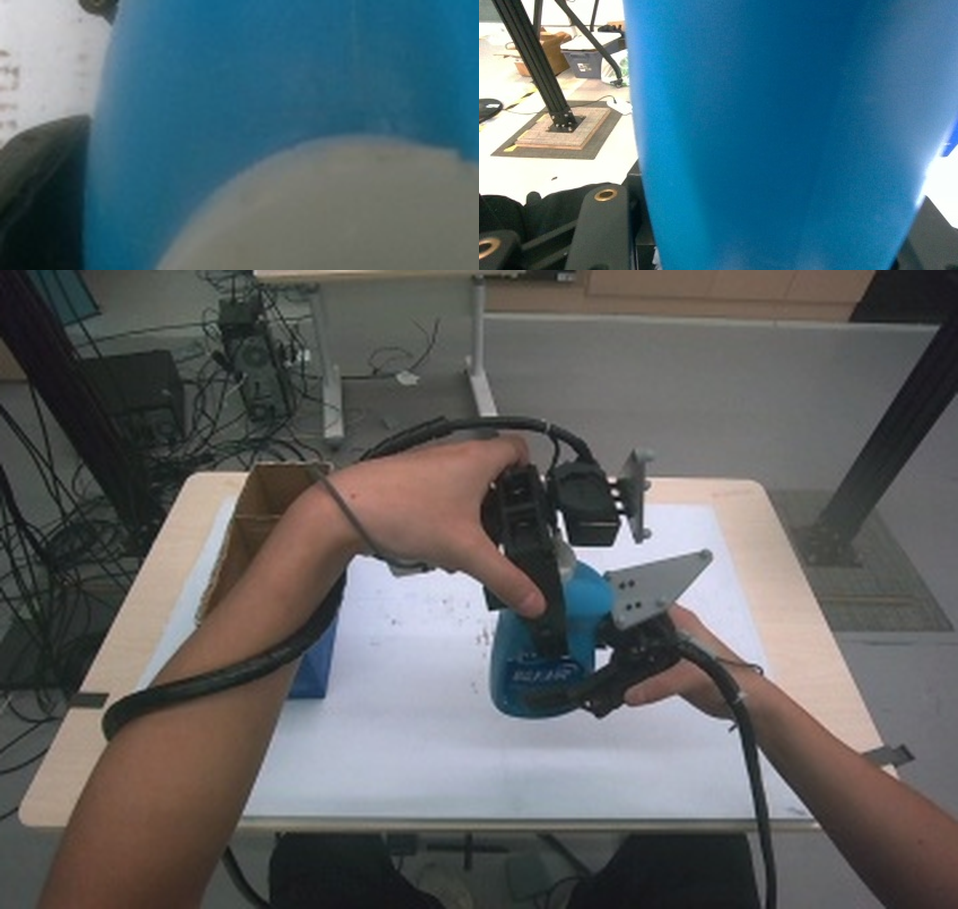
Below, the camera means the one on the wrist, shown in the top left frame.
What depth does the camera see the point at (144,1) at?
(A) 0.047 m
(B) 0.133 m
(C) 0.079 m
C
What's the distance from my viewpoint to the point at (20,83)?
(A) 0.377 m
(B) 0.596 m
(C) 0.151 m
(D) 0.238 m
A
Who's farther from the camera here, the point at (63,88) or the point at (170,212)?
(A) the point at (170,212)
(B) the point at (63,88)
B
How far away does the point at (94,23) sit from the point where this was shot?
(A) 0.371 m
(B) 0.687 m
A
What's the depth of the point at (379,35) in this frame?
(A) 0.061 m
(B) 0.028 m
A
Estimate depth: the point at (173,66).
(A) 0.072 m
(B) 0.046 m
A
